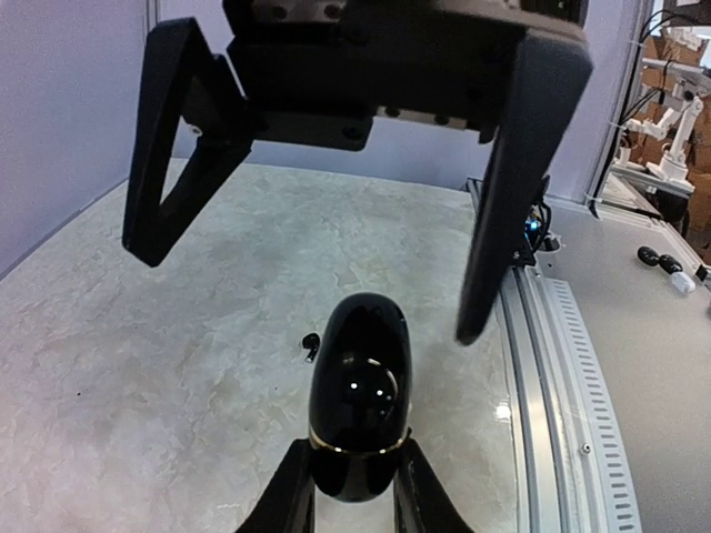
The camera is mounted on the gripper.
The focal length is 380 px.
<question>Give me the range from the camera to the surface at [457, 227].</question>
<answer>About 608 millimetres</answer>
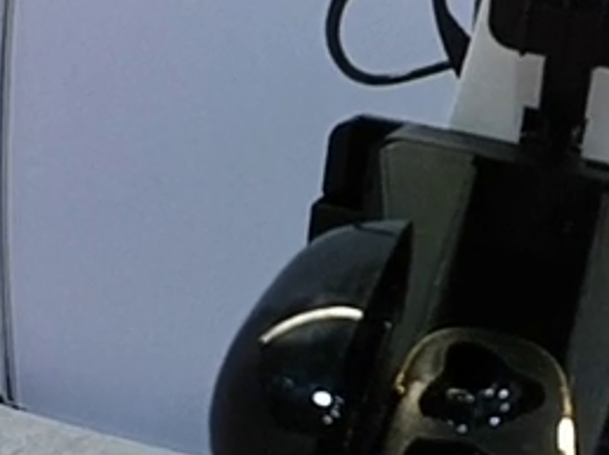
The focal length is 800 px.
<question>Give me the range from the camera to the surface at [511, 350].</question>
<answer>About 107 millimetres</answer>
